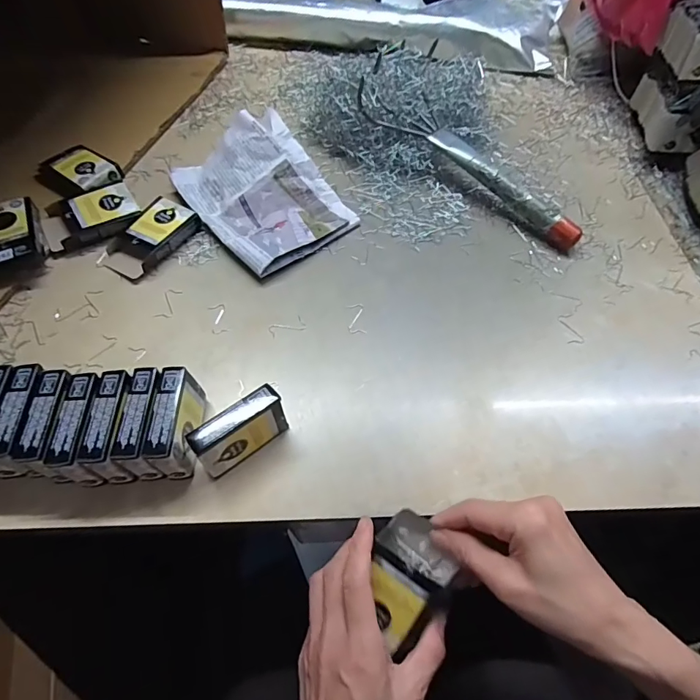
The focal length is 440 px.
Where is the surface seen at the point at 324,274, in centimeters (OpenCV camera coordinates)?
(-2.8, -8.0, 47.1)

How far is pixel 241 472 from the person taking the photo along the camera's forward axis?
362 mm

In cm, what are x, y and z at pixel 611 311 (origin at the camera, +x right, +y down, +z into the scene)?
(27.0, -4.0, 45.8)

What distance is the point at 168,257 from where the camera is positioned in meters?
0.48

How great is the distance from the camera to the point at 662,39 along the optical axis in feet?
1.79

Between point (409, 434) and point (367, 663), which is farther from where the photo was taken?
point (409, 434)

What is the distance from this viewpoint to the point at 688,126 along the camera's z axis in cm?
53.8

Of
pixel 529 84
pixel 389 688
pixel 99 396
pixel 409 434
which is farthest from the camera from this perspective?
pixel 529 84

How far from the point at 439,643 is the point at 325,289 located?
31.9 centimetres

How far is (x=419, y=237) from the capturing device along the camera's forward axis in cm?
50.3

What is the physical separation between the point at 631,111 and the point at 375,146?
1.270 feet

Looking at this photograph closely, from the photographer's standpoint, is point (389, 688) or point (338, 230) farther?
point (338, 230)

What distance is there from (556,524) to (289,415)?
0.721ft

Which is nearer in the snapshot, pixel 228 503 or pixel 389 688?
pixel 389 688

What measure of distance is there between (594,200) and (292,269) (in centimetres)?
38.3

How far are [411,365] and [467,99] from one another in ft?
1.24

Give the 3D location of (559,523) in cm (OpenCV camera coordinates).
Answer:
(12.9, 10.7, 27.3)

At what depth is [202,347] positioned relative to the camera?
42.4 cm

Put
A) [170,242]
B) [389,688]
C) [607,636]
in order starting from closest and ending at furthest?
1. [607,636]
2. [389,688]
3. [170,242]

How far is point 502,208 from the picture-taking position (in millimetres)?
531

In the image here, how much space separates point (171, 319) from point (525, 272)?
0.37m

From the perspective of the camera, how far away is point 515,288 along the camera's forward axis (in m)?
0.47

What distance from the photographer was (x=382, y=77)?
20.75 inches
